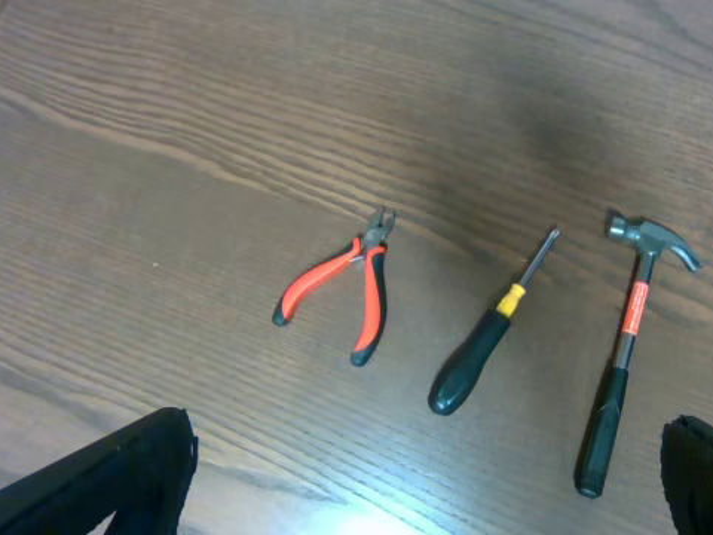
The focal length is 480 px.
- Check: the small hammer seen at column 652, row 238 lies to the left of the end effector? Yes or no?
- No
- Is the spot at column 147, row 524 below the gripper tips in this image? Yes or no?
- Yes
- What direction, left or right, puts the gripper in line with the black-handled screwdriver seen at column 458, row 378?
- Right
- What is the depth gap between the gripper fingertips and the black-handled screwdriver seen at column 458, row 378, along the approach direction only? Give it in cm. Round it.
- 18 centimeters
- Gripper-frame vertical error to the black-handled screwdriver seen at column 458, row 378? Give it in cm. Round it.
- Down 13 centimeters
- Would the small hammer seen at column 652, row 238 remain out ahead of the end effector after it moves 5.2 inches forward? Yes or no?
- Yes
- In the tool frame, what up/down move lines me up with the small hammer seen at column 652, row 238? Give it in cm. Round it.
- Down 6 centimeters
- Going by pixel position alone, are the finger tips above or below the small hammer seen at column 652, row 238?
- Below
